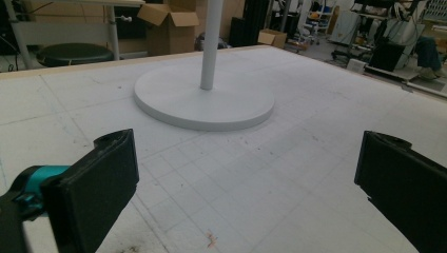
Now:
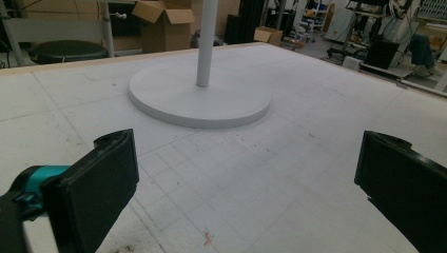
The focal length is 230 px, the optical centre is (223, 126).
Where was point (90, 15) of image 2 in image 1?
[96, 18]
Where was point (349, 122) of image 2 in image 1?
[353, 125]
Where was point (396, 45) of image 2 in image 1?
[402, 48]
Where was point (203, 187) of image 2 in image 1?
[207, 189]
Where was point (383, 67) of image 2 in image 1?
[388, 70]
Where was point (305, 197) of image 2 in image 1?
[308, 200]
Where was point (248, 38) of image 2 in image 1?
[252, 41]
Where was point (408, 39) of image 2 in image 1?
[414, 41]
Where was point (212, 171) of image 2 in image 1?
[216, 173]
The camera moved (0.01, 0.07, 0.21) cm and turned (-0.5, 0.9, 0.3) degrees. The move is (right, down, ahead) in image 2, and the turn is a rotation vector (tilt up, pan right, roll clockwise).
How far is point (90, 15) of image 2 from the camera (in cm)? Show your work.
Match in image 1: (96, 18)
Lens distortion: small
With the camera's turn undone = (96, 18) rotated by (0.5, -0.9, -0.3) degrees = (90, 15)
Disparity in x = 90 - 90 = 0 px, too small to triangulate
Depth by eye ≈ 196.0 cm
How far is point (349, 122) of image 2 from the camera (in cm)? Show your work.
Match in image 1: (353, 125)
Lens distortion: small
With the camera's turn undone = (353, 125) rotated by (0.5, -0.9, -0.3) degrees = (348, 122)
Disparity in x = 348 - 349 = -1 px, too small to triangulate
Depth by eye ≈ 33.0 cm
